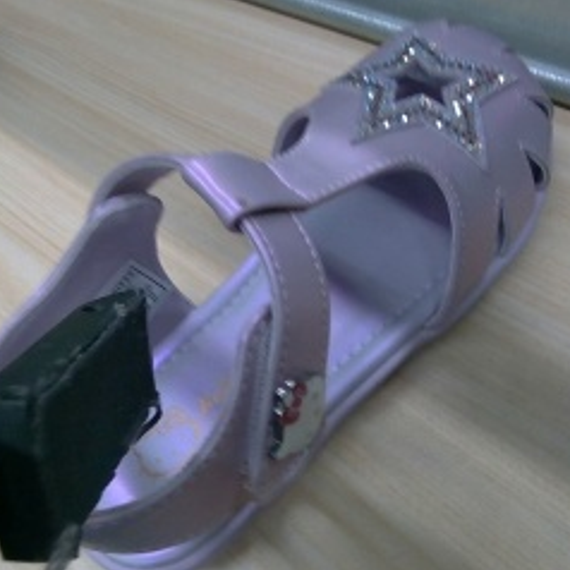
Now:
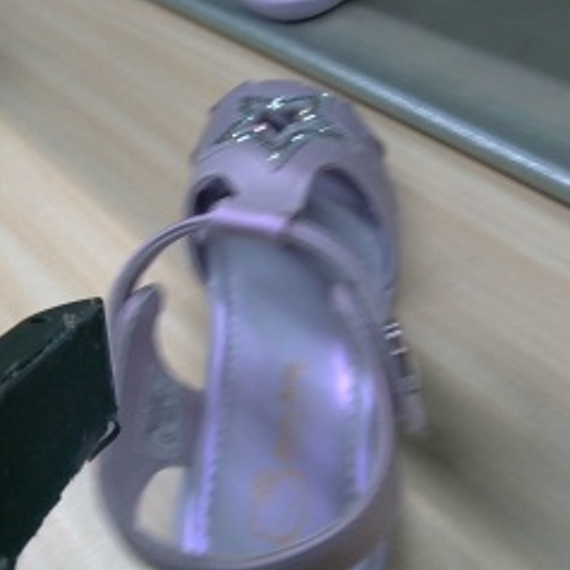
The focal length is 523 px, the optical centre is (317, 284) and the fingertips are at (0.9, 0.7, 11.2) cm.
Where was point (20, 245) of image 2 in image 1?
[40, 263]
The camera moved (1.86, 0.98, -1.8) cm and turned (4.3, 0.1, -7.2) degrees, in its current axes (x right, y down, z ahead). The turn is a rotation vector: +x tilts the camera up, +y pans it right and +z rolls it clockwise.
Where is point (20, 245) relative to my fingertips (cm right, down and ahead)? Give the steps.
Match in image 1: (40, 263)
Lens distortion: small
Without the rotation = (40, 263) rotated by (-4.3, -0.1, 7.2) degrees = (42, 268)
Shift in y = 268 − 245 = 23 px
Pixels from centre = 268 − 284 = -16 px
Depth = (focal length × move down − pixels from centre × move ahead) ÷ shift = (523 × 0.98 − (-16) × (-1.8)) ÷ 23 = (512.54 − 28.8) ÷ 23 = 483.74 ÷ 23 = 21.0 cm
Right of the camera ≈ -12.1 cm
Down from the camera ≈ -1.6 cm
Offset = (right, down, depth) − fingertips = (-12.1, -1.6, 21.0) − (0.9, 0.7, 11.2) = (-13.0, -2.3, 9.8) cm
Would the fingertips close on that exact spot? no
